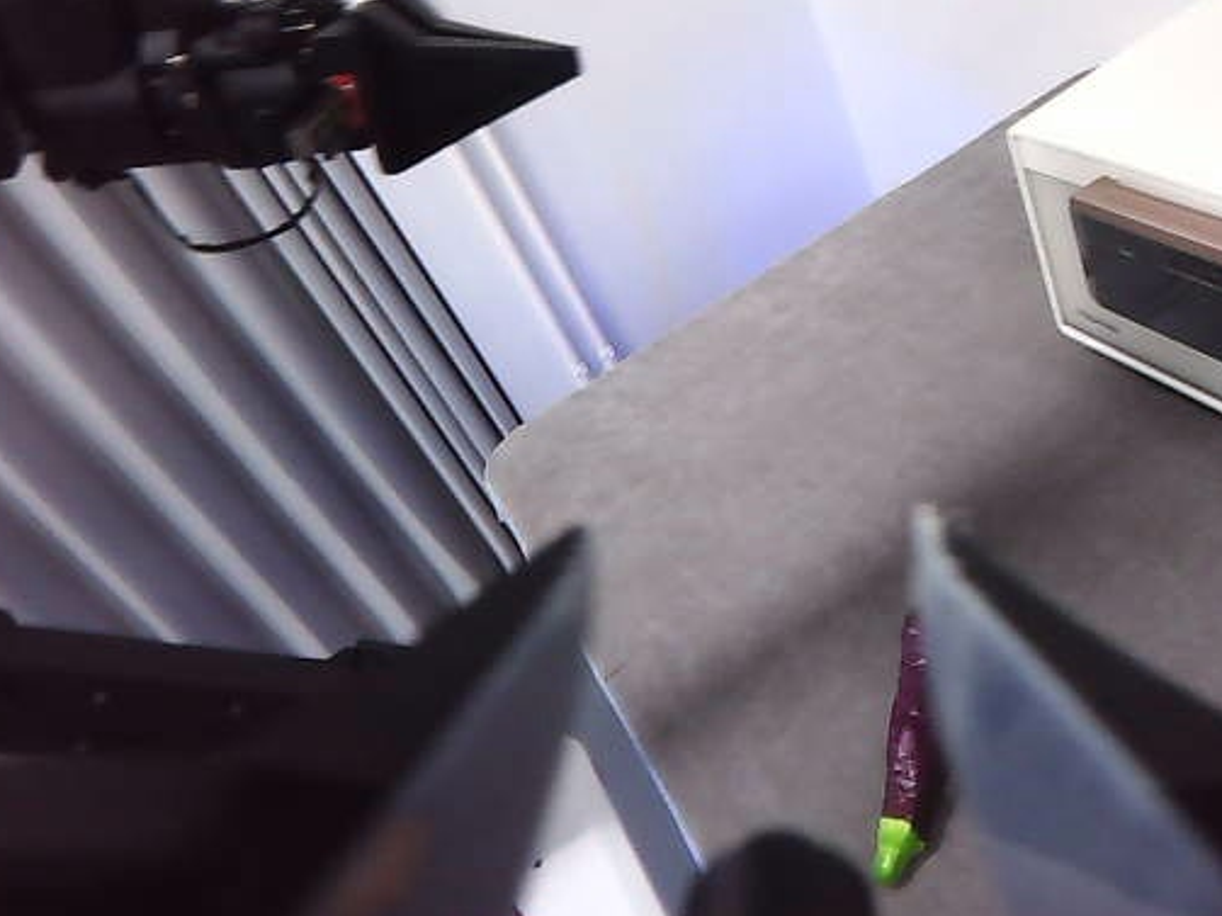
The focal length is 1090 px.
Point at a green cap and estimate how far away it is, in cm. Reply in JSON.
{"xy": [900, 841], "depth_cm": 55.8}
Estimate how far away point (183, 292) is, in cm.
142.8
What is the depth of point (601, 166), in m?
1.578
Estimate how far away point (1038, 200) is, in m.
0.739
